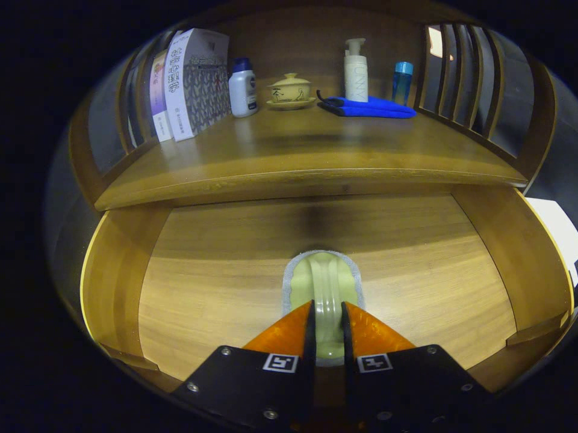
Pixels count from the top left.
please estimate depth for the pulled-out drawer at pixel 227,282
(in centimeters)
20.2 cm
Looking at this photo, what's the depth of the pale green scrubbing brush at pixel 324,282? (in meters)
0.149 m
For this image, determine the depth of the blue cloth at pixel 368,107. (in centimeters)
23.7 cm
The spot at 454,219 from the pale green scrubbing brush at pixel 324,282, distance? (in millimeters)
233 mm
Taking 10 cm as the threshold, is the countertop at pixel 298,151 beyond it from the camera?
Yes
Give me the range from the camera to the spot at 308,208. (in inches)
10.5 in
